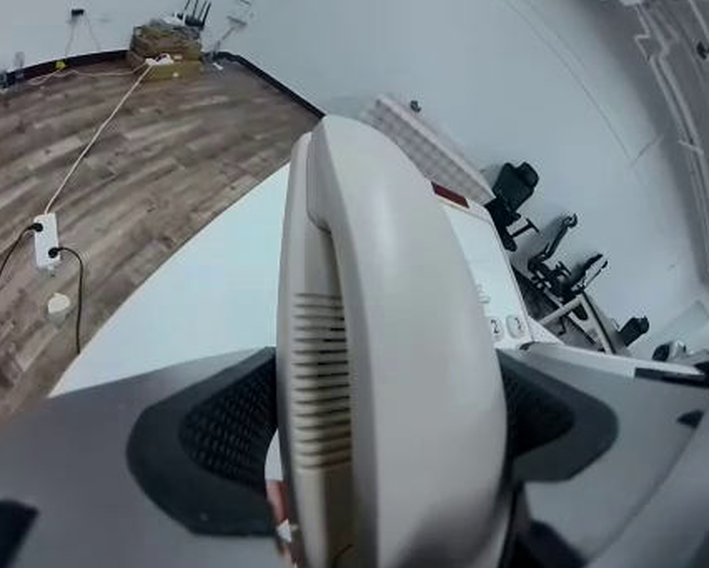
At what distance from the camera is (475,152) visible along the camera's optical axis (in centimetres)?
212.4

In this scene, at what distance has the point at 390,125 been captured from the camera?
1244mm

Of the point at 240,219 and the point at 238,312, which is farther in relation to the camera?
the point at 240,219

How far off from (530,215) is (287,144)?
8.827 feet

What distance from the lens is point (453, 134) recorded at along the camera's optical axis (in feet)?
6.745

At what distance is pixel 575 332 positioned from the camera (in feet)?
10.377

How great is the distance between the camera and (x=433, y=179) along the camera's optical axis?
1.404 m

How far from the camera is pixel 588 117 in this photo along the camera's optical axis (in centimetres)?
152.8

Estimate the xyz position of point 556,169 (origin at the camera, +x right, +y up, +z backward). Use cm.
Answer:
(216.3, 115.3, -198.8)

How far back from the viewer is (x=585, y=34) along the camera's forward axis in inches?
39.44

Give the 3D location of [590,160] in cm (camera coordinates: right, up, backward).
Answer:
(254.7, 122.7, -180.7)

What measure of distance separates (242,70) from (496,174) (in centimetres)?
287.9

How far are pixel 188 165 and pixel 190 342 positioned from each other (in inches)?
52.86

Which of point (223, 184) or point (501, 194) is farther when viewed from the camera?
point (501, 194)

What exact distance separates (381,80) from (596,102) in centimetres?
225.0

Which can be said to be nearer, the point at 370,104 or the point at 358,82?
the point at 370,104

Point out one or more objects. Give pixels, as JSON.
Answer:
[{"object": "handset", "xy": [385, 362]}]

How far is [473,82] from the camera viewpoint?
1673 millimetres
